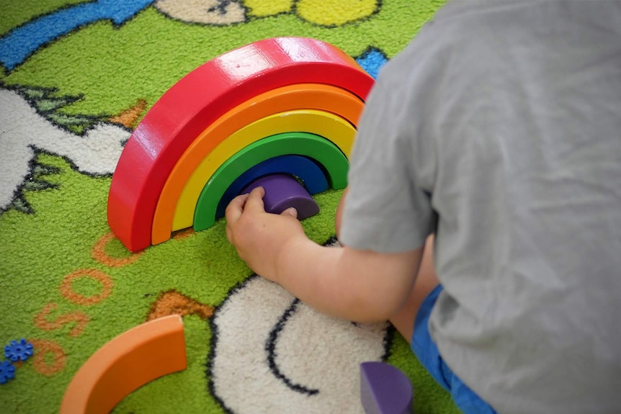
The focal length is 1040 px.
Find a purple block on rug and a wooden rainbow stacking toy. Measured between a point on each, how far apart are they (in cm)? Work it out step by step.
Purple block on rug: pixel (284, 195), depth ≈ 100.5 cm
Wooden rainbow stacking toy: pixel (237, 135), depth ≈ 96.9 cm
Difference in the image plane ≈ 7.1 cm
Depth difference = 100.5 - 96.9 = 3.6 cm
Straight-line distance = √(difference in the image plane² + depth difference²) = √(7.1² + 3.6²) = 8.0 cm
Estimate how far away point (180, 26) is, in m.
1.283
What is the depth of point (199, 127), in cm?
95.0
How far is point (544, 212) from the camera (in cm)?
73.6
